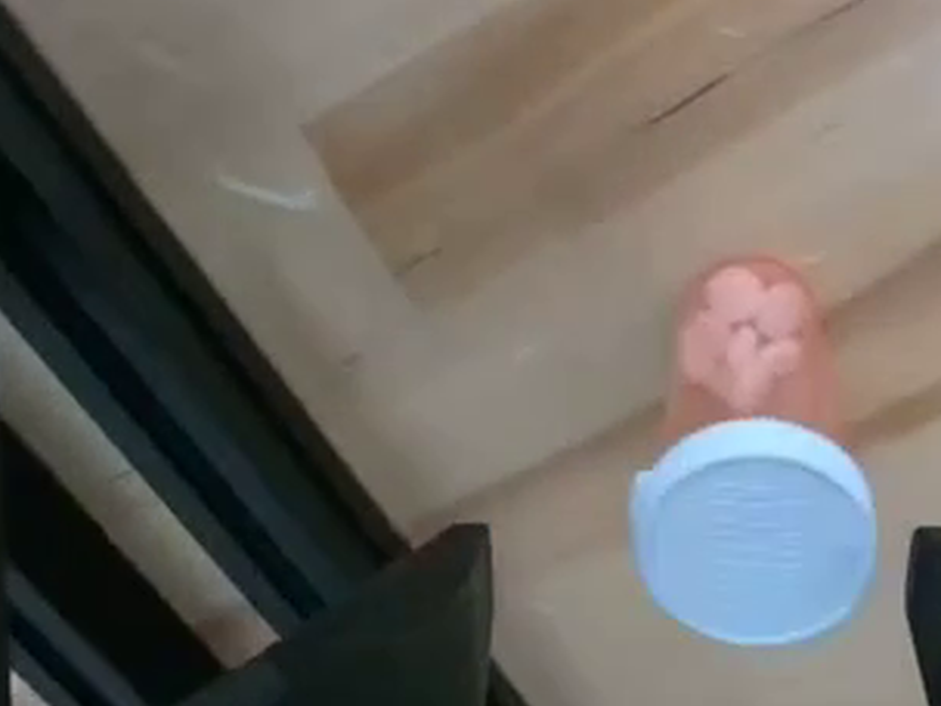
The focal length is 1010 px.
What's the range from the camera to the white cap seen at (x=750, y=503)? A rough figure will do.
about 12 cm

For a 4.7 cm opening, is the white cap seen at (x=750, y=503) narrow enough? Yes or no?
yes

